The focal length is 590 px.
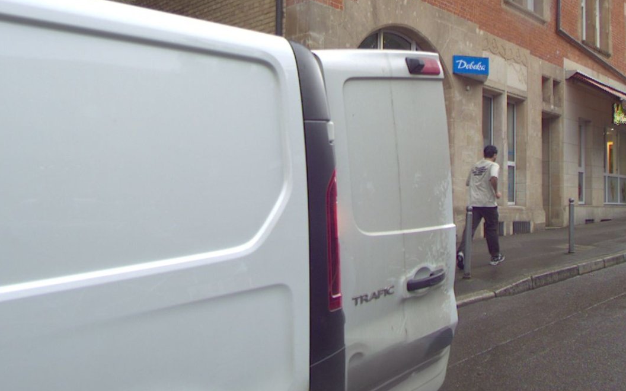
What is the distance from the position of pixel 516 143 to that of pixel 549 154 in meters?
2.15

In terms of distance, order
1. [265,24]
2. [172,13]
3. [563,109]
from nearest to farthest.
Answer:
[172,13] → [265,24] → [563,109]

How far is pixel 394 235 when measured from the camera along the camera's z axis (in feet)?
30.4

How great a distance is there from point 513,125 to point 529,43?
1.87 m

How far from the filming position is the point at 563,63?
1507 cm

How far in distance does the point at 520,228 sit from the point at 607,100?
6271 mm

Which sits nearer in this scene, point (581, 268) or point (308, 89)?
point (308, 89)

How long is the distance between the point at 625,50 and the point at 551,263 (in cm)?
1261

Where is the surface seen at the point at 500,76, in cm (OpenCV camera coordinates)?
(400, -248, 1276)

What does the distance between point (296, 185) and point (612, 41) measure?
18.6m

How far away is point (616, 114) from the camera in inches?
699

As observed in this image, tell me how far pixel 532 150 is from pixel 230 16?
13.3m

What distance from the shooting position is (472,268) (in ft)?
25.9

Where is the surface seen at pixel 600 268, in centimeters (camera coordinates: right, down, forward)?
(449, 109, 949)

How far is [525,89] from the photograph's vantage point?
44.6 feet

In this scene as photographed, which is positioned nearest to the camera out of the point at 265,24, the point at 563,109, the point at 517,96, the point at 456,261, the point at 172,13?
the point at 172,13

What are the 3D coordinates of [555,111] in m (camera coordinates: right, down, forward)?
(6.04, -2.02, 14.92)

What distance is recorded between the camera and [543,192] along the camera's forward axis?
14.2 meters

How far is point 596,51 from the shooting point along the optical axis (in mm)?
16500

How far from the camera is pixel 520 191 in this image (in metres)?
13.9

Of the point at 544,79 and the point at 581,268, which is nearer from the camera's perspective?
the point at 581,268

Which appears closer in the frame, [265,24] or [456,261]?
[265,24]

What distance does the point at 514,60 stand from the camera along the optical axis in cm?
1319
